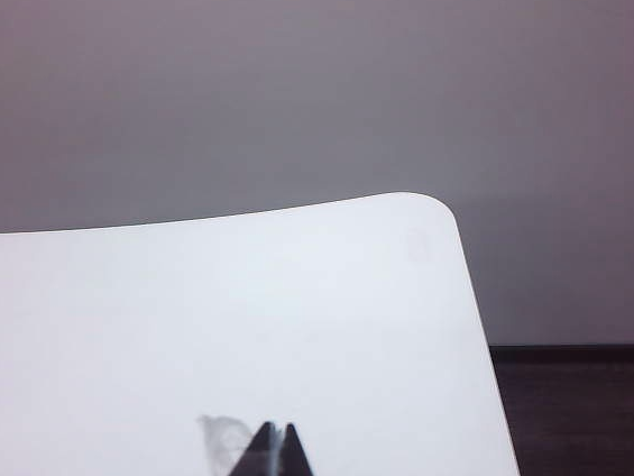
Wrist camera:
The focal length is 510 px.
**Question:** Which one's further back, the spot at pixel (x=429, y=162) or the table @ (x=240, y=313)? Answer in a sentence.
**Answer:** The spot at pixel (x=429, y=162) is deeper.

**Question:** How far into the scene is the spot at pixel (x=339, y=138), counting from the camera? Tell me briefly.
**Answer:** About 79.4 cm from the camera.

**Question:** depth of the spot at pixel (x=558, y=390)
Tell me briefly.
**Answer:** About 107.5 cm from the camera.

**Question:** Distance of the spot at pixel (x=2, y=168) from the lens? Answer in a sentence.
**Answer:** It's about 87.3 cm away.

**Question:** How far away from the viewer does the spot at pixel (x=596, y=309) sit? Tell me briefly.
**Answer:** 101.0 cm from the camera.

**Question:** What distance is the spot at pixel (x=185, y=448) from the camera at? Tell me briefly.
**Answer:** Roughly 31.3 cm from the viewpoint.

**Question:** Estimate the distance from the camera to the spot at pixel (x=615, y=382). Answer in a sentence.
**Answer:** The depth is 107.1 cm.

